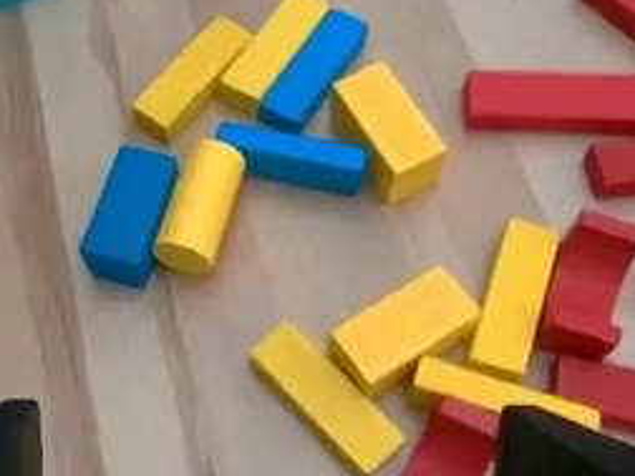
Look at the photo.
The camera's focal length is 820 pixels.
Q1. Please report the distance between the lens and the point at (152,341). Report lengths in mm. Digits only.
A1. 384

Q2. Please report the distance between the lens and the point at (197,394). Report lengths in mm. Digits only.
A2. 373

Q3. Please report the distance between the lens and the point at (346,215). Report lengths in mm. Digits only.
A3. 420

